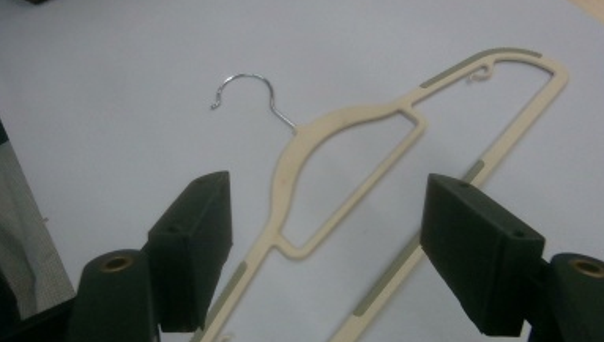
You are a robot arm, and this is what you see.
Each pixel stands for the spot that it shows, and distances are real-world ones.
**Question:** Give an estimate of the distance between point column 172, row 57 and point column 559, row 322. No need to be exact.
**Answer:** 32 centimetres

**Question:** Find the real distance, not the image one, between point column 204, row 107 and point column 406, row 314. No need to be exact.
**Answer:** 22 centimetres

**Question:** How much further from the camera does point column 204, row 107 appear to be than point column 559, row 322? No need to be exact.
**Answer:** 22 centimetres

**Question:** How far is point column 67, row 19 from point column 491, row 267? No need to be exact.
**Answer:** 40 centimetres

